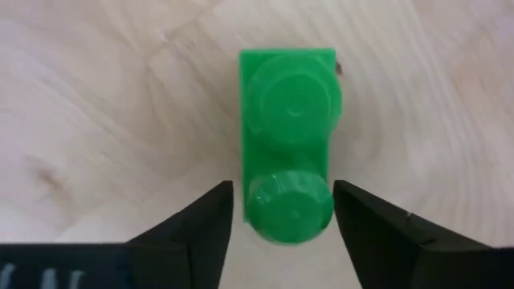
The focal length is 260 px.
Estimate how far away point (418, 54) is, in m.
0.099
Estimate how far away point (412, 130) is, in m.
0.107
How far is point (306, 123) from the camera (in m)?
0.078
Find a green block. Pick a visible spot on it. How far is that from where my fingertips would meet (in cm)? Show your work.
Where the fingertips would meet: pixel (283, 190), depth ≈ 10.9 cm
Green block: pixel (291, 103), depth ≈ 7.7 cm
Ahead = object depth − fingertip depth = 7.7 − 10.9 = -3.2 cm
Right of the fingertips ≈ -0.1 cm
Down from the fingertips ≈ -3.1 cm
Straight-line distance = √(ahead² + right² + down²) = √((-3.2)² + (-0.1)² + (-3.1)²) = 4.5 cm
